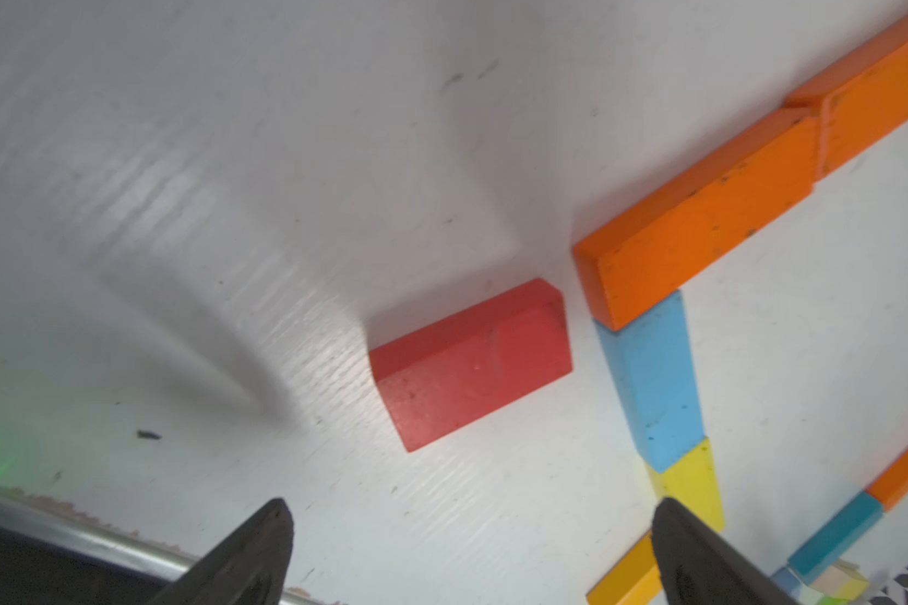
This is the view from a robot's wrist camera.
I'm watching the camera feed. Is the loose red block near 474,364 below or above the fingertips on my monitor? above
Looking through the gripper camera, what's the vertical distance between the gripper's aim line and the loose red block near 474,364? up 2 centimeters
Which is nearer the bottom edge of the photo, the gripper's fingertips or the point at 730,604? the point at 730,604
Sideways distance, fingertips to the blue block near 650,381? right 8 centimeters
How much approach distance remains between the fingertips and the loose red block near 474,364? 3 centimeters
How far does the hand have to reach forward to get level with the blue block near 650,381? 5 centimeters
